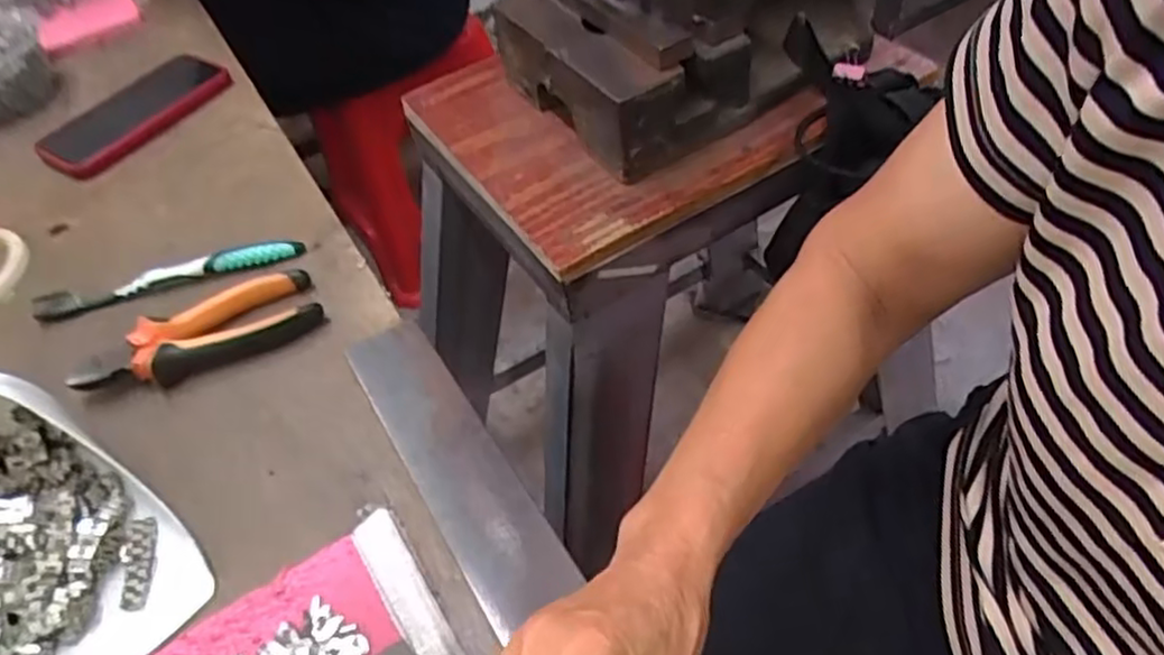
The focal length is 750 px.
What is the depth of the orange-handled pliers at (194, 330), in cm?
48.7
